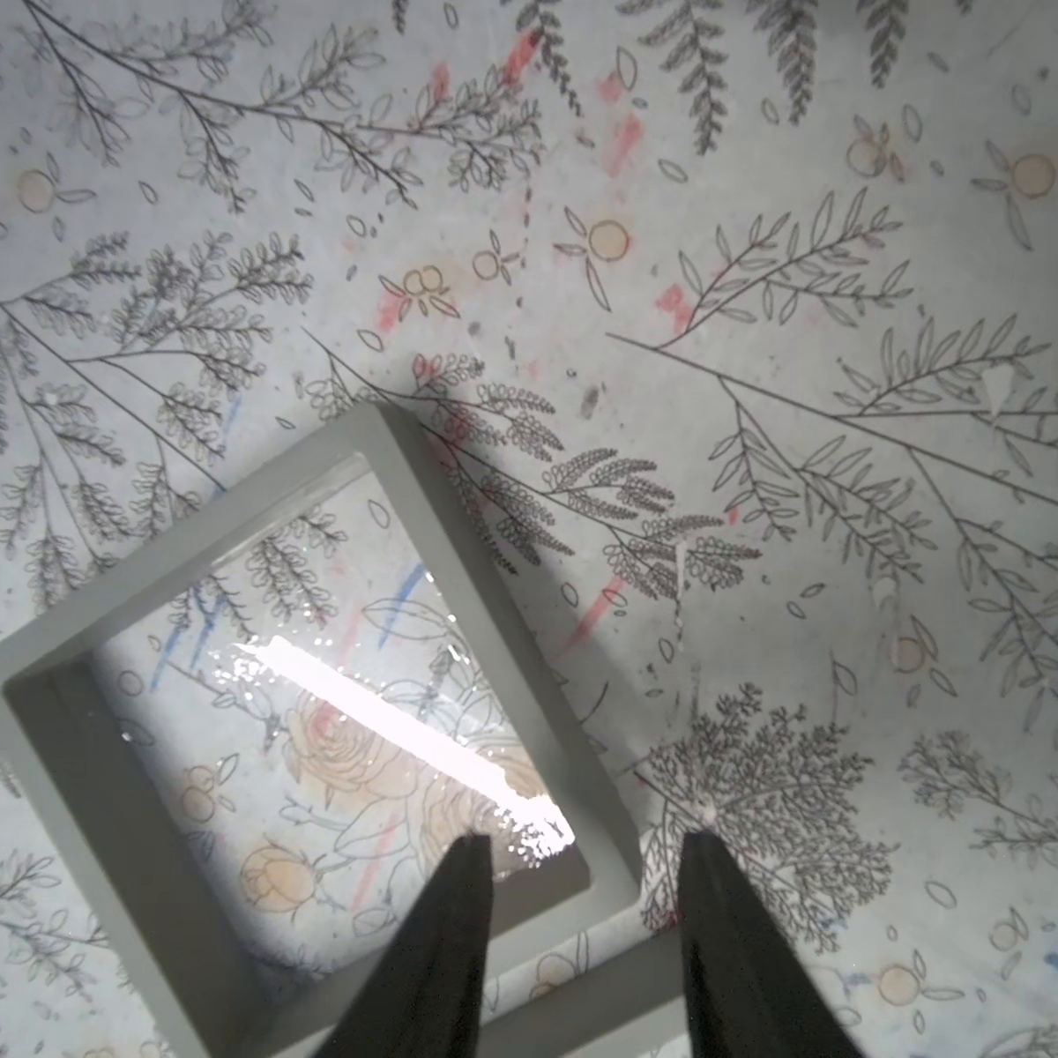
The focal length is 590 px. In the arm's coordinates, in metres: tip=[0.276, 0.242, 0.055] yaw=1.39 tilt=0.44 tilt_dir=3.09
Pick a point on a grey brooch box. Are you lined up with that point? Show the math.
Grey brooch box: pixel (37, 692)
Where the gripper would land: (596, 790)
Error right in the picture ≈ -0.128 m
Error up in the picture ≈ 0.015 m
Picture right, in the arm's axes = (cos(yaw), sin(yaw)) = (cos(1.39), sin(1.39)) = (0.180, 0.984)
Picture up, in the arm's axes = (-sin(yaw), cos(yaw)) = (-0.984, 0.180)
Move = error right × picture right + error up × picture up = -0.128 × (0.180, 0.984) + 0.015 × (-0.984, 0.180) = (-0.038, -0.123) m
New position = tip + move = (0.276, 0.242) + (-0.038, -0.123) = (0.238, 0.119) m
Length of the move = √((-0.038)² + (-0.123)²) = 0.129 m
Lined up (within 0.02 m)? 0.129 ≥ 0.02, so no
